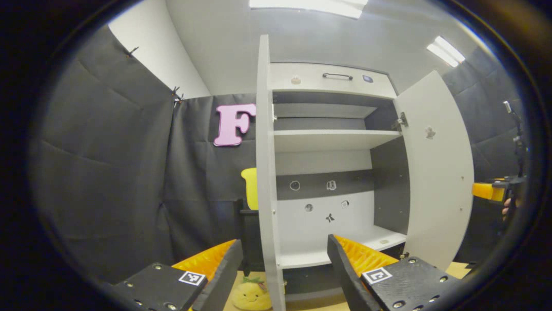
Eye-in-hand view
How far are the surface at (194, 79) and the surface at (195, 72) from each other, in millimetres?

~108 millimetres

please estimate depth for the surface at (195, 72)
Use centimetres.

It's 125 centimetres away.

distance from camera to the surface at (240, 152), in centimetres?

Somewhere near 64 centimetres.

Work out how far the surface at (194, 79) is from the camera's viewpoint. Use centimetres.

The depth is 123 centimetres.

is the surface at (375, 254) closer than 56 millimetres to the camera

no

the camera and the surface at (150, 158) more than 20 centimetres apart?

yes

